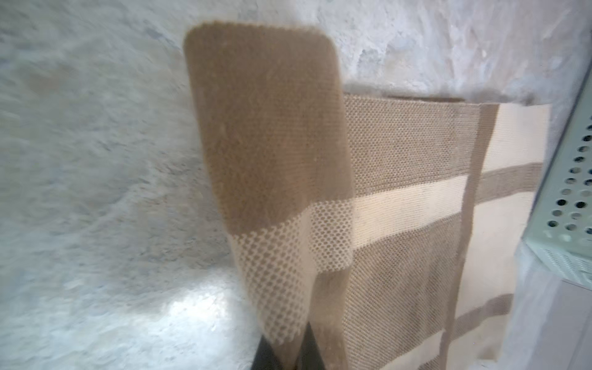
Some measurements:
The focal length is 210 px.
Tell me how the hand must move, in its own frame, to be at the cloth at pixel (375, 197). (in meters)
The gripper should go 0.057 meters to the right, 0.022 meters up and 0.060 meters forward.

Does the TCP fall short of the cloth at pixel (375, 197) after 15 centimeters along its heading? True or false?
false

